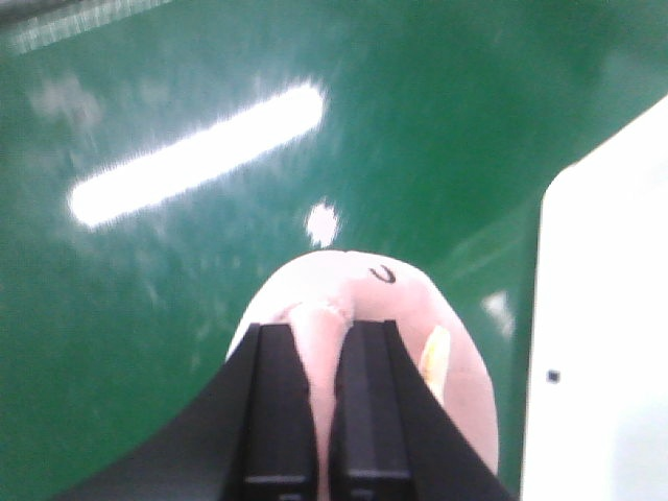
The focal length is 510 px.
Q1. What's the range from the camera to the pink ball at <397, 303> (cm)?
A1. 13.8cm

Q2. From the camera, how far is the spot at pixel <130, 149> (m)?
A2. 0.268m

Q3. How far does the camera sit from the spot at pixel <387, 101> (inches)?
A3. 11.7in

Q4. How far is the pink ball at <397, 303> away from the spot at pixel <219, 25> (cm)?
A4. 23.1cm

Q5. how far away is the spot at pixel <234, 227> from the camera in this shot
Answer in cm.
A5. 26.0cm

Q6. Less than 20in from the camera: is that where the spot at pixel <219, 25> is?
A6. Yes

